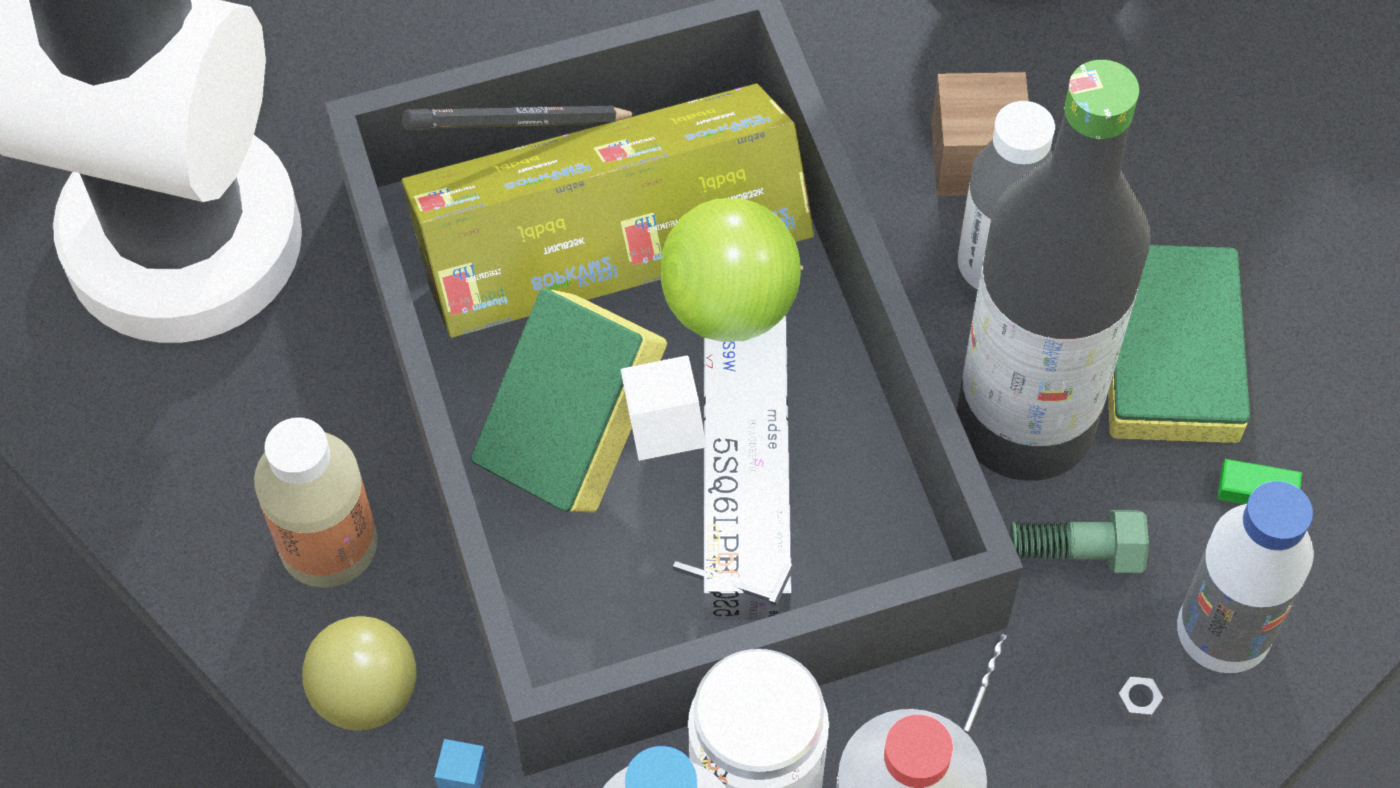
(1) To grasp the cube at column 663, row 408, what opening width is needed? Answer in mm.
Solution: 34 mm.
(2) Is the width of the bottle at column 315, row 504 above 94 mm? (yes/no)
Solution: No.
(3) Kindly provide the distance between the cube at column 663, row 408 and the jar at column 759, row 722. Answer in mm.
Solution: 187 mm.
